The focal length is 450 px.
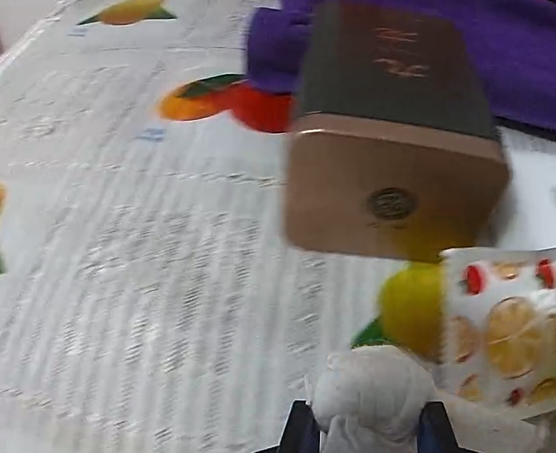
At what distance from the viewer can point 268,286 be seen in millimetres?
175

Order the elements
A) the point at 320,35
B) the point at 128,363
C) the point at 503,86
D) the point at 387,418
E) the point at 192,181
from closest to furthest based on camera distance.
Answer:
the point at 387,418 → the point at 128,363 → the point at 320,35 → the point at 192,181 → the point at 503,86

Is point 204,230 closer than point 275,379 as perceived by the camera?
No

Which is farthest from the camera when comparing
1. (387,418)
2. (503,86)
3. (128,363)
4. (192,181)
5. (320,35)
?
(503,86)

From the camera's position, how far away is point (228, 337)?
0.526 ft

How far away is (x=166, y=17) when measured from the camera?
1.090 ft

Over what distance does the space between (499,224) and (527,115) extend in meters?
0.11

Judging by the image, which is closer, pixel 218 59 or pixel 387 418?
pixel 387 418

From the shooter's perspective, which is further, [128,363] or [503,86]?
[503,86]

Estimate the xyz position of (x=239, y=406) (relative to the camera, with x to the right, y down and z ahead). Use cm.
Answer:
(-1.5, 6.0, 14.3)

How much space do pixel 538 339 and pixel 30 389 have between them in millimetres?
189

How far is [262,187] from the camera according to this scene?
8.25 inches

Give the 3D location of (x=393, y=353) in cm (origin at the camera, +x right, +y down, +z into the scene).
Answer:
(3.2, 3.5, 11.7)

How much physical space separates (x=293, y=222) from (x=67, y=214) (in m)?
0.11

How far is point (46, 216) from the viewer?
0.656 ft

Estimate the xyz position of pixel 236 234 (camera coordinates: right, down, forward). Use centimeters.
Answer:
(-1.8, 0.3, 19.2)

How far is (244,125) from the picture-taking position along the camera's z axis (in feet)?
0.79

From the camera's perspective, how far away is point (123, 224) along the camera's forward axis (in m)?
0.20

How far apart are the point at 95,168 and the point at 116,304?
8.6cm

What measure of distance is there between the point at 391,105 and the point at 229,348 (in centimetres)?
10.4

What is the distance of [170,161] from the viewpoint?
22.2 centimetres

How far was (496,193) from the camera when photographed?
0.15m

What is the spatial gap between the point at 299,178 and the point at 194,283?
5.9 cm
